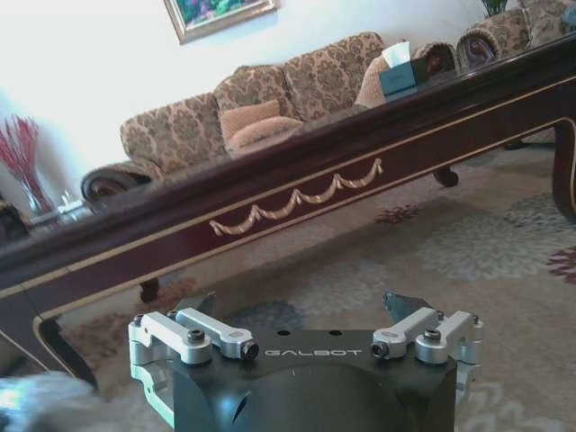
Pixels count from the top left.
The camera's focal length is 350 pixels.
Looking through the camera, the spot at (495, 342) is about 70.8 cm away.
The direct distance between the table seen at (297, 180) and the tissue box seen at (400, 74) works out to 60.4 cm.
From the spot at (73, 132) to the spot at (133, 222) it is 240.9 cm.
